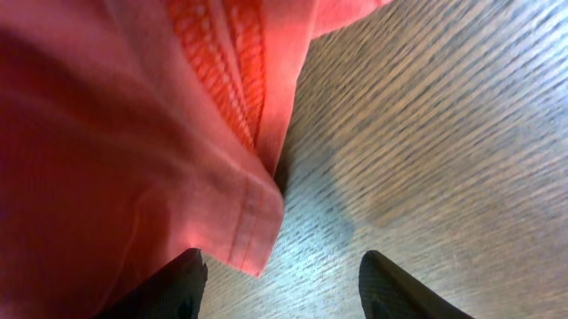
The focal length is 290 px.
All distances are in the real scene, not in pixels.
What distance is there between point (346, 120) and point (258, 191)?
0.121ft

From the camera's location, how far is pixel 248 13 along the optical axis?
63 mm

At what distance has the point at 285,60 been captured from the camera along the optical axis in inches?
2.80

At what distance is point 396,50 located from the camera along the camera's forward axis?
6.7cm

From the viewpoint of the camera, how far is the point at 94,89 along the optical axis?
0.08 meters

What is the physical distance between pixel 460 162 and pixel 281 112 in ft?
0.17

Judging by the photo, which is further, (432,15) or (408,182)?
(408,182)

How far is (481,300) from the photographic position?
10.8cm

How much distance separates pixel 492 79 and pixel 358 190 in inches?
1.80

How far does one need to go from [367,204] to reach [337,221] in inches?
0.51

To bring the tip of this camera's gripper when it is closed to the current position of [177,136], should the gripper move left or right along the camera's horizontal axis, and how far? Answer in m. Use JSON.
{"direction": "left", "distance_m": 0.032}

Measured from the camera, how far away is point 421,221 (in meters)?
0.09

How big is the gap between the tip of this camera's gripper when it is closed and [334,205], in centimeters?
2.6

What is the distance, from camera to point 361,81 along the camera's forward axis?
7.3cm

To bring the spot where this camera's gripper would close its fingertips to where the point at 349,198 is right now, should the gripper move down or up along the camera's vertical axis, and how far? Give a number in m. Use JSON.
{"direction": "up", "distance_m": 0.022}

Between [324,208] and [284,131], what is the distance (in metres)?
0.03

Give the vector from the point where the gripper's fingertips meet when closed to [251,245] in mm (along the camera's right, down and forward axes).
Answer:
(-11, -1, 17)

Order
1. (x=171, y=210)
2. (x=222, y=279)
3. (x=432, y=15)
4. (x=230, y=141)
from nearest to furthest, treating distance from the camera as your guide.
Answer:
(x=432, y=15) → (x=230, y=141) → (x=171, y=210) → (x=222, y=279)

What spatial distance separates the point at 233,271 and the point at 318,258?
43 millimetres

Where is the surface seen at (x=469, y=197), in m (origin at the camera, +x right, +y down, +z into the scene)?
(0.056, 0.011, 0.084)

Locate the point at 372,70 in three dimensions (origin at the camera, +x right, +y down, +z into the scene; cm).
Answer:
(2.2, -2.2, 7.1)

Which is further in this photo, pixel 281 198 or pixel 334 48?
pixel 281 198

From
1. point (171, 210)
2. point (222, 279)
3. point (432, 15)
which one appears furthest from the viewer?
point (222, 279)

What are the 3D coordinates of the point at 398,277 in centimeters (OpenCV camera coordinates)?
(2.9, 3.0, 7.1)

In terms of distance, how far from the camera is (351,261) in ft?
0.37

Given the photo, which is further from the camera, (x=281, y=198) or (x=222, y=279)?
(x=222, y=279)

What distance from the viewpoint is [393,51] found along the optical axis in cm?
6.8
